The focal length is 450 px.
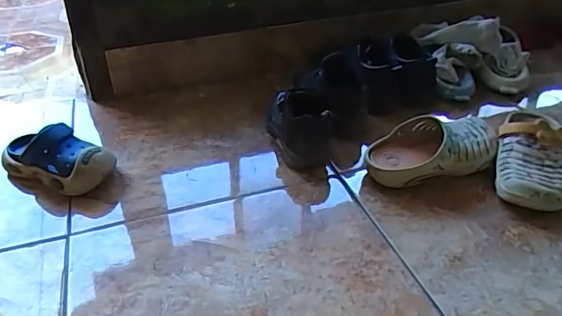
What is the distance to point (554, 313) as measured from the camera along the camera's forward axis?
522 millimetres

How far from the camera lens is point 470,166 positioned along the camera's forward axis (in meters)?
0.681

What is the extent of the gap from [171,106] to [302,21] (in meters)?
0.326

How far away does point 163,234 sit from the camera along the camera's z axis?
0.602m

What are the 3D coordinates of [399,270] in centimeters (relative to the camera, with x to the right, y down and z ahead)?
(14.1, 13.5, 56.2)

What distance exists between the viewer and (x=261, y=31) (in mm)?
919

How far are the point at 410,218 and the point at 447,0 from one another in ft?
2.067

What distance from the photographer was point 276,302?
1.714ft

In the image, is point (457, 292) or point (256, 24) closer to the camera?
point (457, 292)

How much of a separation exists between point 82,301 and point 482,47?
0.858 meters

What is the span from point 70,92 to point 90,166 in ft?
1.571

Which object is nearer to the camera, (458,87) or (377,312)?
(377,312)

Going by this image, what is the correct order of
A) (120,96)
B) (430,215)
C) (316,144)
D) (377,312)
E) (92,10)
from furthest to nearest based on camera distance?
(120,96) → (92,10) → (316,144) → (430,215) → (377,312)

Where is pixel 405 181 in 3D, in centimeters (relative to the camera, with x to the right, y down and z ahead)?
(17.8, 3.3, 67.1)

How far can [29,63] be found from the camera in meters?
1.149

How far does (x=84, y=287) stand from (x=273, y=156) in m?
0.348

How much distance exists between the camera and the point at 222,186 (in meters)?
0.694

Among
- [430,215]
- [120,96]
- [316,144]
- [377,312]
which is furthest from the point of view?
[120,96]

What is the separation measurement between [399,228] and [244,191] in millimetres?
227

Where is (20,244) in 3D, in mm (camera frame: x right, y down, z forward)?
(-351, 117, 584)

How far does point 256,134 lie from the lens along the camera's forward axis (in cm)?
79.0

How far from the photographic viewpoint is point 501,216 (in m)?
0.639
